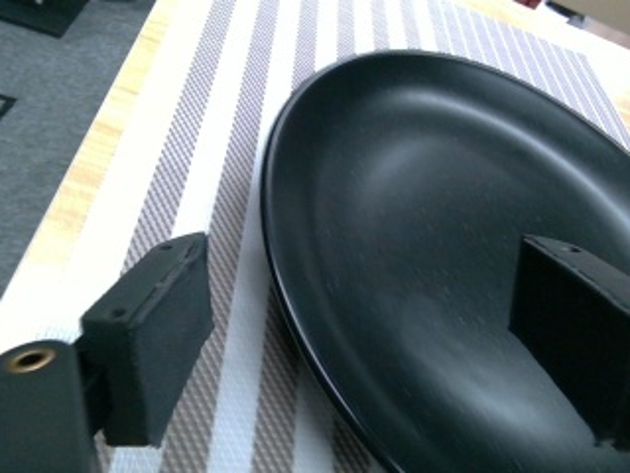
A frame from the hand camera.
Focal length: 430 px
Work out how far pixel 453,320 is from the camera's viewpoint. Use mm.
~151 mm.
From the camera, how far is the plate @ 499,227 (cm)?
~18.4 cm.
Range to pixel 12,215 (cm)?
~78.6 cm.
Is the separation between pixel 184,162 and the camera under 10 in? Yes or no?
Yes.
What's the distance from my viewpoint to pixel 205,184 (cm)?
~15.7 cm.
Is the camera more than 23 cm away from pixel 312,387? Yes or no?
No.
